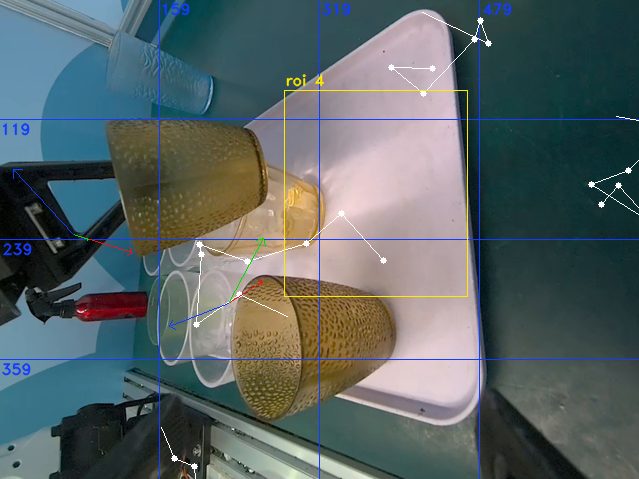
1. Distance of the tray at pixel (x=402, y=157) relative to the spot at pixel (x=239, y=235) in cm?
13.7 cm
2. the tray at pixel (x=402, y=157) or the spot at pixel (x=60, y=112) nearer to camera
the tray at pixel (x=402, y=157)
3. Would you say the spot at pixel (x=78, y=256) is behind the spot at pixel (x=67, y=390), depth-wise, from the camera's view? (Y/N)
N
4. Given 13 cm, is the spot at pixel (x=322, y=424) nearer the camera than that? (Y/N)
N
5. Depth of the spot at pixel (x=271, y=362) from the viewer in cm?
24.8 cm
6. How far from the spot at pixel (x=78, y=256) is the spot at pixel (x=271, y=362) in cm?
13.6 cm
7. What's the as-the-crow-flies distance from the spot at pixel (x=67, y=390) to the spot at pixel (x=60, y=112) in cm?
54.2 cm
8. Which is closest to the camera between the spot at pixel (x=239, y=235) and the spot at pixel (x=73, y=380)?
the spot at pixel (x=239, y=235)
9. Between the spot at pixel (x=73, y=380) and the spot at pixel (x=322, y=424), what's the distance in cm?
64.2 cm
